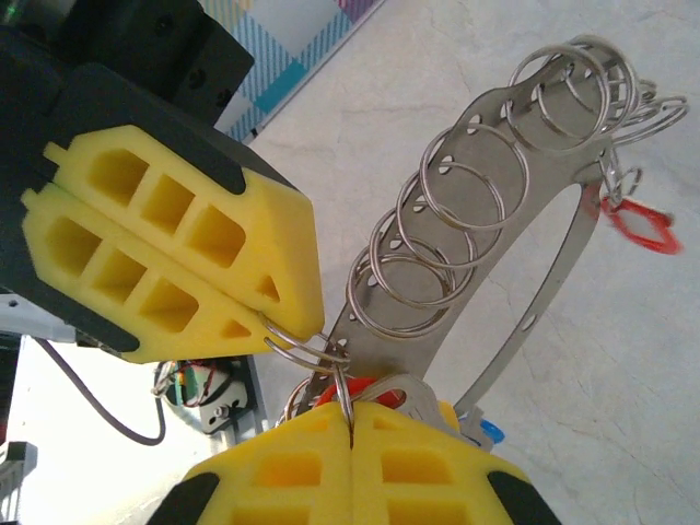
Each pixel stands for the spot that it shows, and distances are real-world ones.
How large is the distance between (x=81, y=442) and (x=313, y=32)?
0.64 meters

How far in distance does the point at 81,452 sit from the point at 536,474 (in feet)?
1.92

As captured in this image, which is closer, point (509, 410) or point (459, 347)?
point (509, 410)

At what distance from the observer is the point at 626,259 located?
25.4 cm

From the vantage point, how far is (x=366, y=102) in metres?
0.45

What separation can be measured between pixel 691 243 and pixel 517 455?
0.511 ft

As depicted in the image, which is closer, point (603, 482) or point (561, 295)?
point (603, 482)

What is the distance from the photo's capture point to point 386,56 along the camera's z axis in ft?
1.48

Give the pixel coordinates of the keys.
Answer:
[640,224]

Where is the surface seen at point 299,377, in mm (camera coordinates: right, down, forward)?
(-40, 101, 380)

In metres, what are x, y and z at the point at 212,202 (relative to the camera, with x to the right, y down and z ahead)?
(-0.027, -0.013, 0.089)

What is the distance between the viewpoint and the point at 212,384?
435 millimetres

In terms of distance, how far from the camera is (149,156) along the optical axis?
87mm

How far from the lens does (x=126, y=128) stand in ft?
0.28

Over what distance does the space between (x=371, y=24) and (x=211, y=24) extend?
0.42 m

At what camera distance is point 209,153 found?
0.09 meters

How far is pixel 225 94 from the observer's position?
0.14 meters

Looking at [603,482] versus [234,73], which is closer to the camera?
[234,73]
